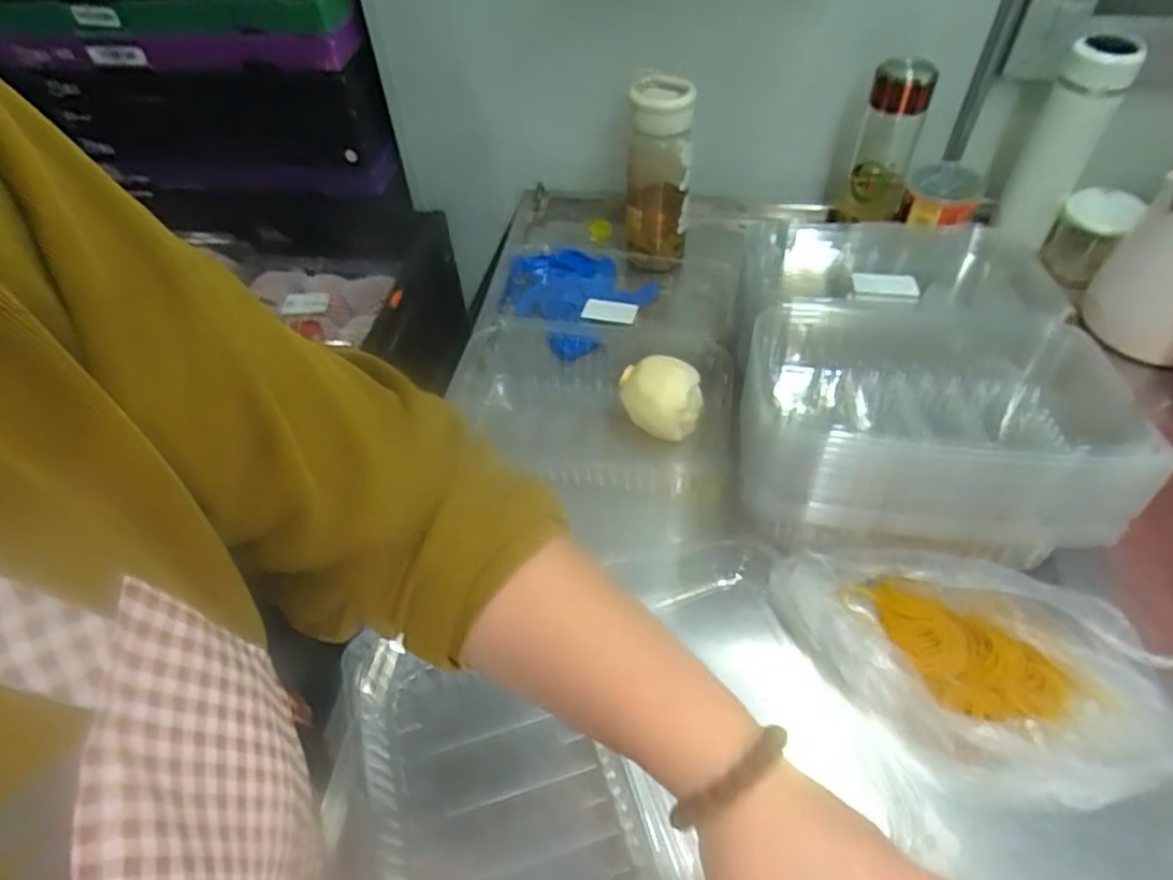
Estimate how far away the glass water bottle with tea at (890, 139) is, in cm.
79.6
